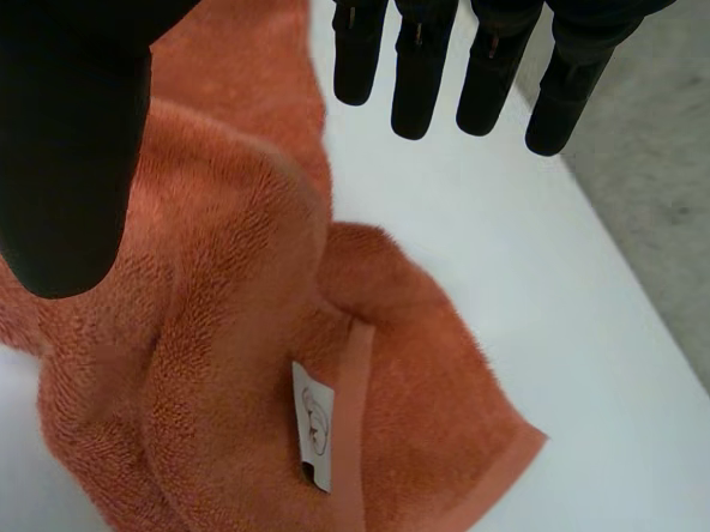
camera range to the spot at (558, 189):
54.4 centimeters
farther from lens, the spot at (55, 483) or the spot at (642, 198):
the spot at (642, 198)
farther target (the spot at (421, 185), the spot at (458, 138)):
the spot at (458, 138)
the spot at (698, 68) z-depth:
49.3 centimeters
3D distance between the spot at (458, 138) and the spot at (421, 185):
10.4 centimeters
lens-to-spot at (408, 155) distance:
40.8 centimeters
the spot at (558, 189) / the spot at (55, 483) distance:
53.1 centimeters
